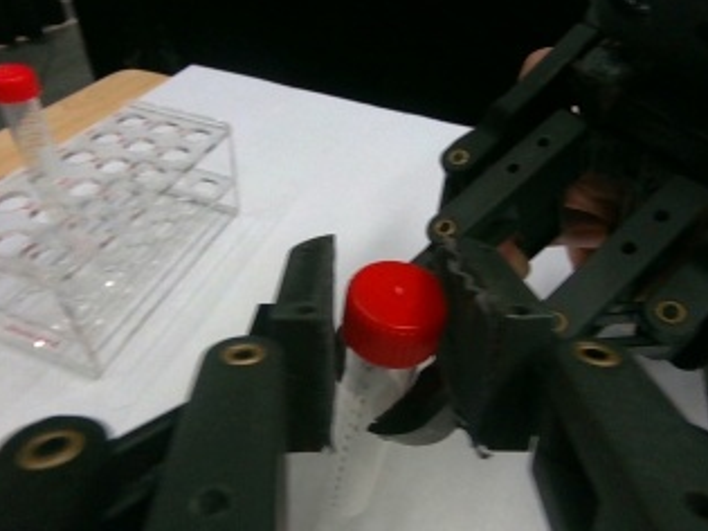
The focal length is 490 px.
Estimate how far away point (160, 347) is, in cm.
27.2
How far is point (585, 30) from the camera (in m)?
0.134
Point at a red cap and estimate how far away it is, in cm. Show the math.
Position in the image: (394, 309)
Edges: (384, 364), (404, 265)
Apparent span = sqrt((404 - 384)^2 + (364 - 265)^2) = 101 px
True span ≈ 2.0 cm
Depth = focal length * true span / apparent span = 490 * 2.0 / 101 = 9.7 cm
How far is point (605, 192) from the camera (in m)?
0.145
